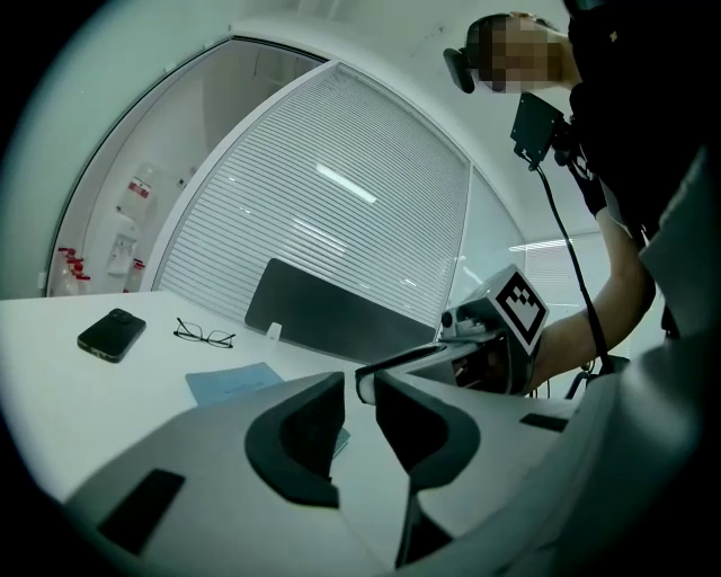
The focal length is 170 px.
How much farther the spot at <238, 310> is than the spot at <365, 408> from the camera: 7.5 inches.
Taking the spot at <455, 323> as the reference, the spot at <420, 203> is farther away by 25.9 inches.
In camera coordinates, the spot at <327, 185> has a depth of 24.8 inches.
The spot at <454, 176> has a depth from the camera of 38.0 inches.
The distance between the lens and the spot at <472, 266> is 39.1 inches.
